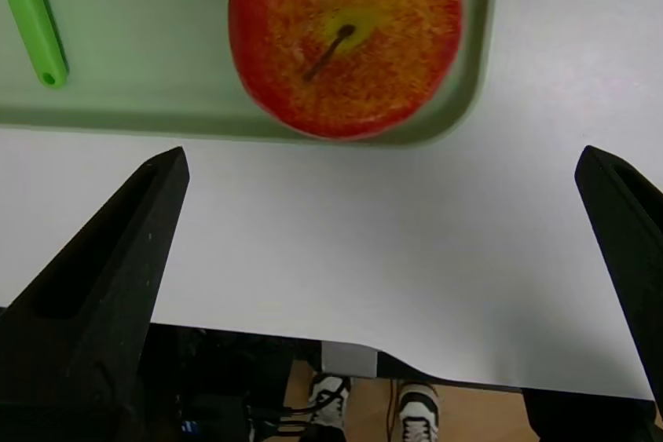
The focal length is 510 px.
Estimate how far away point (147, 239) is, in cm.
10.0
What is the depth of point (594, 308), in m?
0.274
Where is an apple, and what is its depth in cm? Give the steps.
Location: (344, 0)
Edges: (228, 19), (461, 19)
Apparent size = 461 - 228 = 233 px
True size ~ 7.0 cm
Depth = focal length * true size / apparent size = 510 * 7.0 / 233 = 15.3 cm
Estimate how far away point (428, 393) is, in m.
1.355
